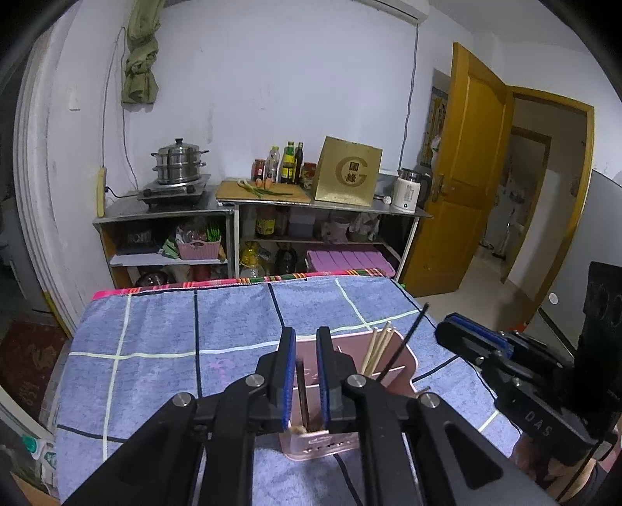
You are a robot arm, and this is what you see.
Depth-wise, the spot at (116, 267) exceeds the spot at (315, 427) by 0.74 m.
The distance from the camera to the spot at (213, 364) is 0.34 m.
The distance from the camera to the spot at (171, 222) comes out to 1.08 m.
